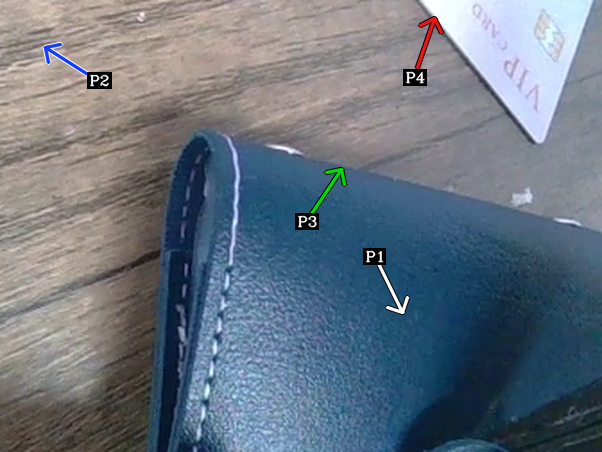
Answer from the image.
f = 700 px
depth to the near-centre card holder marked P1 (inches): 4.5
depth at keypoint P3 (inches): 4.5
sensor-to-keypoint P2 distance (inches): 3.8
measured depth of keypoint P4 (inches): 6.1
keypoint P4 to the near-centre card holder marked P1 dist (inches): 2.8
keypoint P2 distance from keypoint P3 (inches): 1.9
